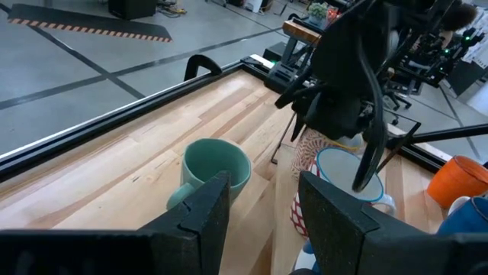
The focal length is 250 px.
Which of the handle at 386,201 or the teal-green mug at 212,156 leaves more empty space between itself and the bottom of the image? The teal-green mug.
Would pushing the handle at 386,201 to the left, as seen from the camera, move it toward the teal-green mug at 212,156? Yes.
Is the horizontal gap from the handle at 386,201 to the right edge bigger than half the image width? No.
